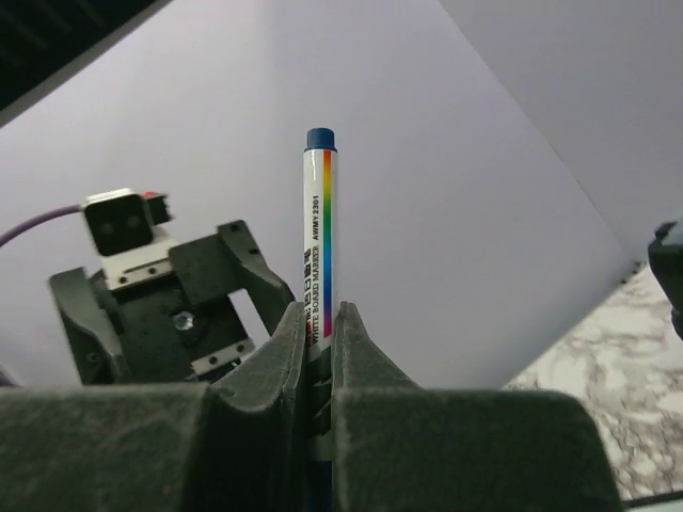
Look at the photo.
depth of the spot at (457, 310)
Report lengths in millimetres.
805mm.
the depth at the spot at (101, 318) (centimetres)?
23.8cm.
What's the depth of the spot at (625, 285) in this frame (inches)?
30.6in.
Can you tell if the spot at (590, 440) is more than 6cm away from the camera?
No.
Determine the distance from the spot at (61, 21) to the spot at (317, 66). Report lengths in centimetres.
275.1cm.
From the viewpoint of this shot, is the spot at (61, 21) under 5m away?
Yes.
